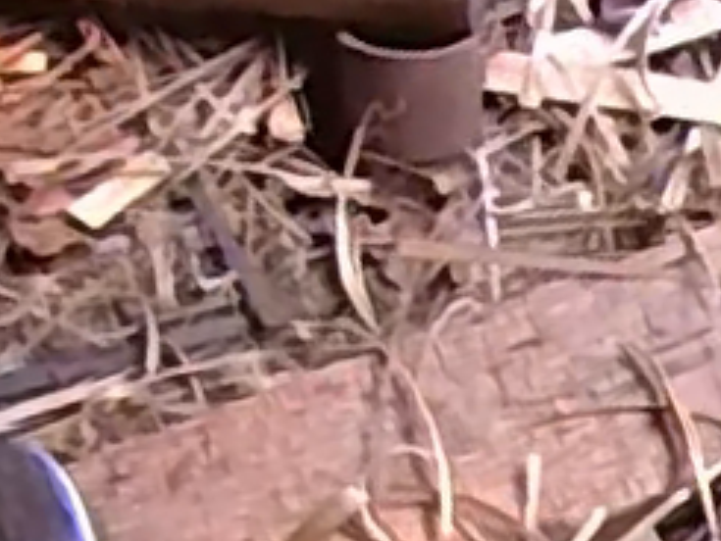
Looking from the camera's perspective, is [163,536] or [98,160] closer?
[163,536]

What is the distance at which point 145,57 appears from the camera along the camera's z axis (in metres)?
0.966

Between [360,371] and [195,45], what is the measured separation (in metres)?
0.249

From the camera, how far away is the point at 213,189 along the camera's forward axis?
91.6 centimetres

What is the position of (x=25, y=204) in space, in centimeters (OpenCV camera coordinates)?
(-17.3, -3.4, 91.4)

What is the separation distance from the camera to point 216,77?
3.039ft

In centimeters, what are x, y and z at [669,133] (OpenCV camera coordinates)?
(16.1, -7.1, 90.1)

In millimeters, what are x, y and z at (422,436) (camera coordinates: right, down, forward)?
(28, 74, 769)

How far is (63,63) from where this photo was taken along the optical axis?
961mm

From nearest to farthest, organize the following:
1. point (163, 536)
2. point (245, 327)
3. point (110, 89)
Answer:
point (163, 536), point (245, 327), point (110, 89)

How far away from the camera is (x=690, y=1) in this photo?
936 mm

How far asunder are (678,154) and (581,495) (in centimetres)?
22.3

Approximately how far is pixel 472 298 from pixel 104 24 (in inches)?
10.95

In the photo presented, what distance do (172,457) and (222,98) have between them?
220 millimetres

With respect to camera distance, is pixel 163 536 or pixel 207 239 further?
pixel 207 239

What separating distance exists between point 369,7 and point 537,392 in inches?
9.22

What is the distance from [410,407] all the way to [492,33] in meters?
0.247

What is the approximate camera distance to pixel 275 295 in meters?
0.878

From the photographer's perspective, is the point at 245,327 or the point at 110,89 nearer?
the point at 245,327

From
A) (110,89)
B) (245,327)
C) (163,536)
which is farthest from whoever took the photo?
(110,89)

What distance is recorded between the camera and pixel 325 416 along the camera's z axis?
2.587ft

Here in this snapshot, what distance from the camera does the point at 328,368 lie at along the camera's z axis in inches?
31.86

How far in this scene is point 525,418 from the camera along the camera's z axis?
774 mm
